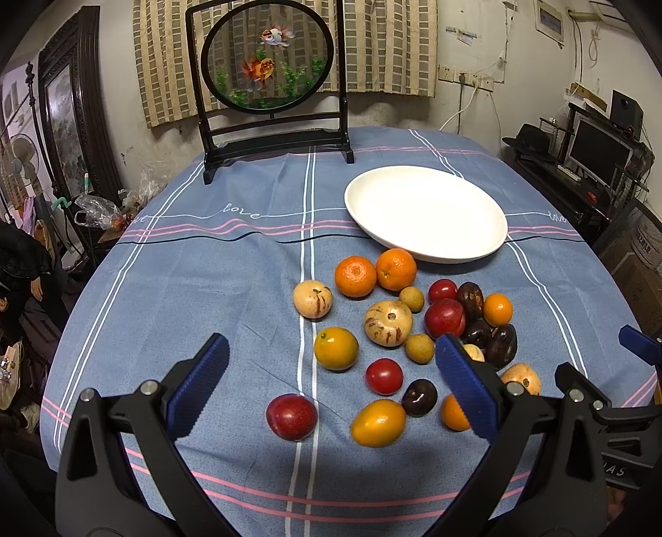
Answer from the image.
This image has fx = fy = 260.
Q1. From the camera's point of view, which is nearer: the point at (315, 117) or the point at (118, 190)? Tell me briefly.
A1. The point at (315, 117), I think.

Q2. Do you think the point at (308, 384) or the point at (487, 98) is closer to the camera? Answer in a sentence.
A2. The point at (308, 384) is closest.

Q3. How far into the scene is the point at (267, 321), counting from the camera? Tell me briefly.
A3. Close to 0.252 m.

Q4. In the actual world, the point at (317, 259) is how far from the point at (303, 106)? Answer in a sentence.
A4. It comes to 1.048 m.

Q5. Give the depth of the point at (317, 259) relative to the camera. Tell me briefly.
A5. Close to 0.320 m.

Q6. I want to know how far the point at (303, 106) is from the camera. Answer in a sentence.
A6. I'd say 1.049 m.

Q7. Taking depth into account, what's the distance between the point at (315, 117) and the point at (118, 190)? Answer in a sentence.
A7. It comes to 1.370 m.

